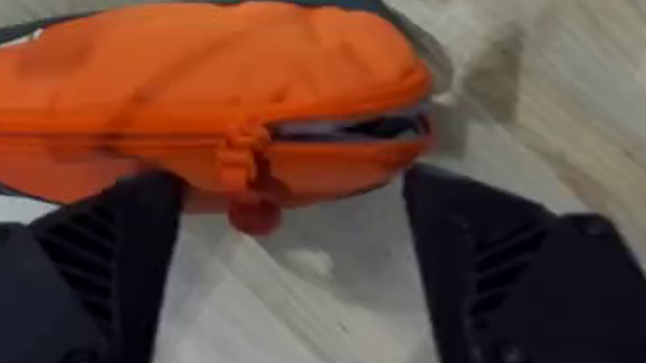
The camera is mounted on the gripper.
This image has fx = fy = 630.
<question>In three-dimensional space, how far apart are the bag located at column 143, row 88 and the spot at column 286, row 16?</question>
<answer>61 mm.</answer>
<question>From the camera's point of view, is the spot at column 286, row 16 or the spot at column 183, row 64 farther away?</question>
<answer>The spot at column 286, row 16.</answer>
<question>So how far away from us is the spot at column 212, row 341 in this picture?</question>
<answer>312 mm.</answer>
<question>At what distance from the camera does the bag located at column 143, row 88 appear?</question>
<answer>187 mm.</answer>
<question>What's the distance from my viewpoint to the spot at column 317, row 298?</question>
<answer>293 mm.</answer>
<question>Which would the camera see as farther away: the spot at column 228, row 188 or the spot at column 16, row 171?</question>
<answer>The spot at column 16, row 171.</answer>
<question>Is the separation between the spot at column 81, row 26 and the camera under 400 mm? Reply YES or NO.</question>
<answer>YES.</answer>
